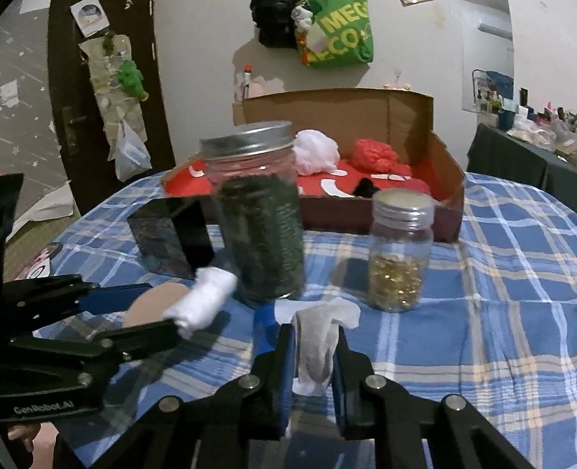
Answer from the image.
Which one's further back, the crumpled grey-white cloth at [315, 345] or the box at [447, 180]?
It's the box.
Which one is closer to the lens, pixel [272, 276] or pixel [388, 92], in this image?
It looks like pixel [272, 276] is nearer.
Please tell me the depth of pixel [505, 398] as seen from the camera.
Maybe 9.1 cm.
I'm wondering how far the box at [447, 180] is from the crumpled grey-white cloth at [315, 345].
It's about 25.3 cm.
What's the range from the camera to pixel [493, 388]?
Its depth is about 10.1 cm.
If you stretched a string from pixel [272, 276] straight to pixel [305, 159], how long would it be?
I get 26.3 cm.
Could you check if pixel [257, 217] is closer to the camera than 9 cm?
No.
